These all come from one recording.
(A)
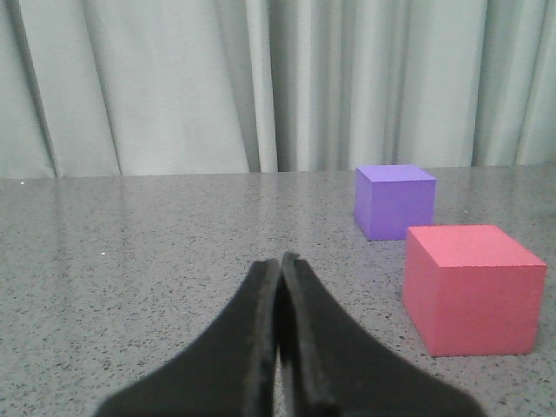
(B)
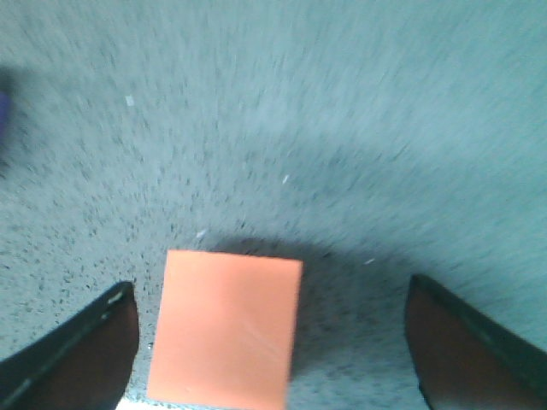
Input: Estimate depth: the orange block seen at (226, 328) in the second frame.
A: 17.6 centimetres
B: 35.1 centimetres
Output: A
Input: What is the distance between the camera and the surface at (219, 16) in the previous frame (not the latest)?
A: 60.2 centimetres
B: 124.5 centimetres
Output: A
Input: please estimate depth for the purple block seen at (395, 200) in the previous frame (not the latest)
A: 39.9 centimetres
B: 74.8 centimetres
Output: A
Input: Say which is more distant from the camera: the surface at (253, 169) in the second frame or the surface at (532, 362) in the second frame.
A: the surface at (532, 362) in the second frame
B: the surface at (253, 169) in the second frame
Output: B
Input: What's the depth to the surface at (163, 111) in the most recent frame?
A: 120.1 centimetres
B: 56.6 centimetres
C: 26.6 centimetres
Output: C
